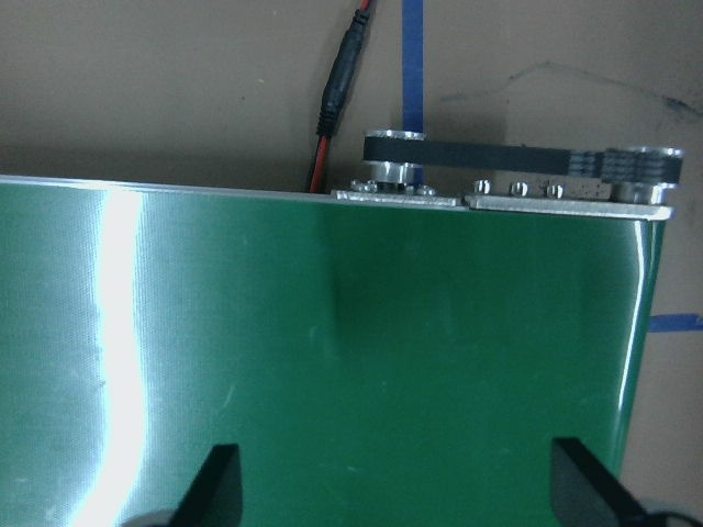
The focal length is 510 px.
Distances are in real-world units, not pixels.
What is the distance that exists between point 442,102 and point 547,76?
0.05 m

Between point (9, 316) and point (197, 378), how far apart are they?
0.247ft

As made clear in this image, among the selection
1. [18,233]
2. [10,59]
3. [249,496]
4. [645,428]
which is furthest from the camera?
[645,428]

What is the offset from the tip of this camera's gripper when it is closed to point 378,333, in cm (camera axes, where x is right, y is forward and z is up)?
(-0.3, 4.0, 3.1)

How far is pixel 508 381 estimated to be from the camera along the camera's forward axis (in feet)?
0.67

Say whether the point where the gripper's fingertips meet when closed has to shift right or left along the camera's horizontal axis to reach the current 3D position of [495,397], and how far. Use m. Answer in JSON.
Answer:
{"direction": "right", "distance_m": 0.045}

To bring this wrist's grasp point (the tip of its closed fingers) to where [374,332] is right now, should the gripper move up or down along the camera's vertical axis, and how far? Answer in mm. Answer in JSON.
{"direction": "up", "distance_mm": 32}

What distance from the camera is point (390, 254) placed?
195mm

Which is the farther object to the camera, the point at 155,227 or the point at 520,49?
the point at 520,49

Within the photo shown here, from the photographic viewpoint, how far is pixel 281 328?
0.653 ft

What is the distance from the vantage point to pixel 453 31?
24.3 centimetres

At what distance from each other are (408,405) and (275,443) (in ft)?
0.18

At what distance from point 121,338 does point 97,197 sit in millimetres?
55

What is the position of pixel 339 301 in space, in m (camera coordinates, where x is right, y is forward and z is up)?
(-0.007, 0.198, -0.016)

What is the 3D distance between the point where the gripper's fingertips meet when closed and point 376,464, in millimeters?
54

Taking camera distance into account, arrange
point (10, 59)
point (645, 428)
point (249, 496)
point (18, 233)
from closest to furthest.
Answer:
point (18, 233) → point (249, 496) → point (10, 59) → point (645, 428)

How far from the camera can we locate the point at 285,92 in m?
0.25

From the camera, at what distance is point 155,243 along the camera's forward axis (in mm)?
193

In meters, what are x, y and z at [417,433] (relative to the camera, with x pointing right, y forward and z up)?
(0.024, 0.207, -0.070)

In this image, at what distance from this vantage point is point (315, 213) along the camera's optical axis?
7.55 inches

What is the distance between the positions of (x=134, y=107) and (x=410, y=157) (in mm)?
138

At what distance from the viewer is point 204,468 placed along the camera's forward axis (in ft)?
0.42

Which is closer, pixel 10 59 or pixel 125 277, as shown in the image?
pixel 125 277

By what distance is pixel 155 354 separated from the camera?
0.655 feet

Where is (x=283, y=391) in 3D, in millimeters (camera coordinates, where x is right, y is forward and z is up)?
(-30, 203, -53)

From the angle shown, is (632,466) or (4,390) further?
(632,466)
